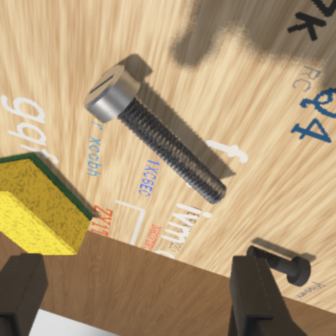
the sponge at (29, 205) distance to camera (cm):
27.1
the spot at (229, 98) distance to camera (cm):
19.9
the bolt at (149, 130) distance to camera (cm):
20.4
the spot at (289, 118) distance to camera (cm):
19.9
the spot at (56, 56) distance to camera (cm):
20.6
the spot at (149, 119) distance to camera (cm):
20.2
